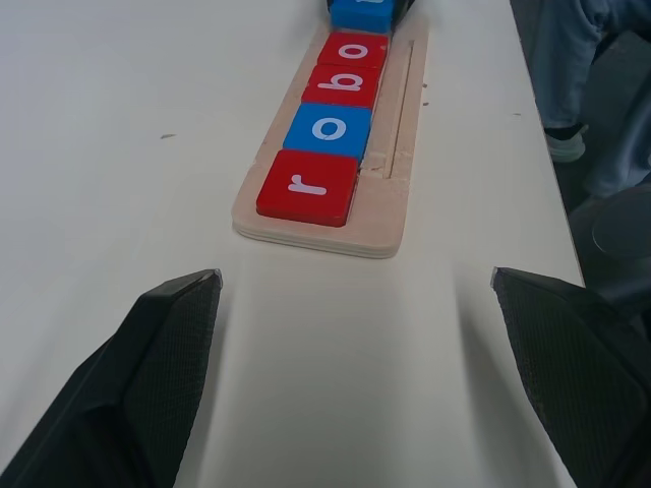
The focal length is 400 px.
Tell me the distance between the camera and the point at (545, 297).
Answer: 8.2 cm.
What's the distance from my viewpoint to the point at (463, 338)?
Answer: 12.7 cm.
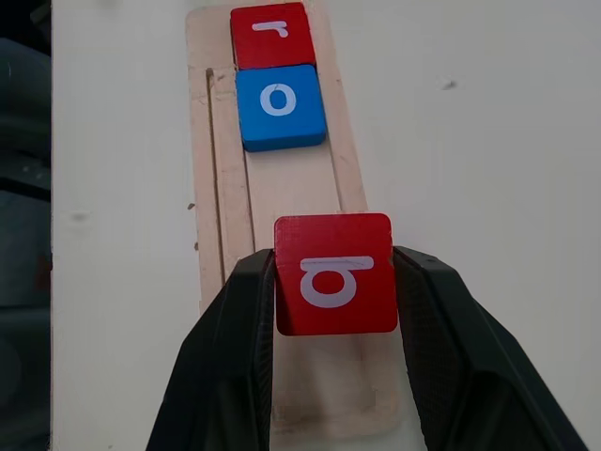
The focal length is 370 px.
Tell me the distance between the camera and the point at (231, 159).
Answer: 14.4 cm.
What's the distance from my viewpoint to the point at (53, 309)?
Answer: 14.4 cm.
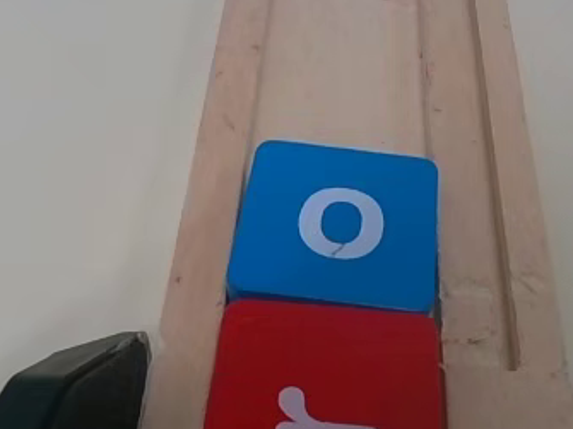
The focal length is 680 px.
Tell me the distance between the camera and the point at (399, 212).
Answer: 10.3 cm.
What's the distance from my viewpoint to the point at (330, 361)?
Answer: 9.0 cm.
